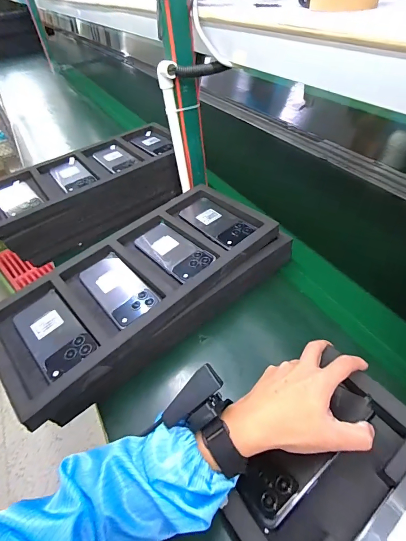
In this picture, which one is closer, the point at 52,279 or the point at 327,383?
the point at 327,383

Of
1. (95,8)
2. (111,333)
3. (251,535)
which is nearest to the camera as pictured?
(251,535)

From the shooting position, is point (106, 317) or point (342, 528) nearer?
point (342, 528)

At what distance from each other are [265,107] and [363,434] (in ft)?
6.710

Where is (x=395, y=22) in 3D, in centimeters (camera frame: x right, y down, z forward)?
(23.1, -29.8, 35.3)

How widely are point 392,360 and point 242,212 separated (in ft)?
1.107

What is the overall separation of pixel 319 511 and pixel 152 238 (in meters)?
0.434

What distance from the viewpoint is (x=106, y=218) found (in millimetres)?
700

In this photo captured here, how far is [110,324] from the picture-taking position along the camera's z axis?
455 millimetres

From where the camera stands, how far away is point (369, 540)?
313mm

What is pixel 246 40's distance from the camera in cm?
41.8

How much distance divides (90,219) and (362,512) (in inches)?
25.15

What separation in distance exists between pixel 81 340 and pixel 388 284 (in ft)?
1.948

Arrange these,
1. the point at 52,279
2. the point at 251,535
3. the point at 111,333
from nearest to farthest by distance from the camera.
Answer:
the point at 251,535 < the point at 111,333 < the point at 52,279

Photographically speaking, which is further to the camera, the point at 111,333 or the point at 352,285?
the point at 352,285

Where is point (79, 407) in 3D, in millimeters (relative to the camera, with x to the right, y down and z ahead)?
(-170, 187, 454)

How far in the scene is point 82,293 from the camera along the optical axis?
1.648 feet

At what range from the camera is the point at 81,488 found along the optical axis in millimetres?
311

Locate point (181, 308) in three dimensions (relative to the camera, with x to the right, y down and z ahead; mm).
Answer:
(-32, 55, 481)

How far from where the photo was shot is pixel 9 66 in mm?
2132

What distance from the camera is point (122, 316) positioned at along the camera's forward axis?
468 millimetres

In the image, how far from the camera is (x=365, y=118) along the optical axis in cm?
142.6

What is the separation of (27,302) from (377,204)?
0.709 meters
